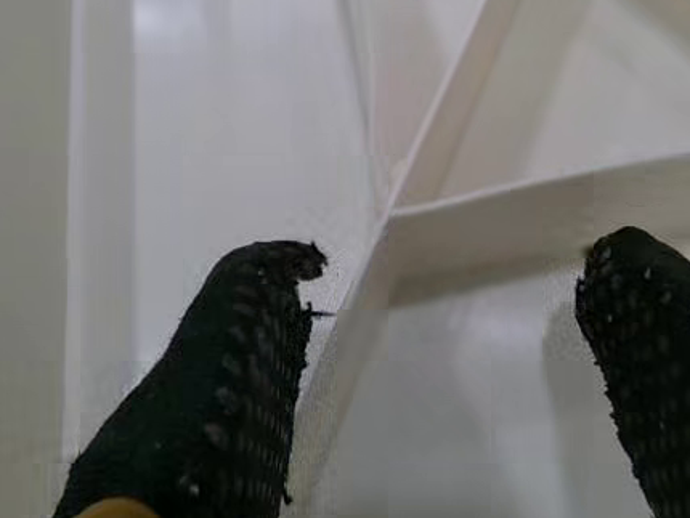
Who's closer to the camera, the point at column 215, row 299 or the point at column 349, row 95?
=> point at column 215, row 299
How far is the point at column 544, row 21 from where the picture was taken? Measure in cm.
=> 15
Find the distance between the point at column 257, row 186 and the point at column 544, row 21. Measure in cm.
=> 8
How much distance separates the camera from the point at column 162, row 153? Measure in cm.
=> 15
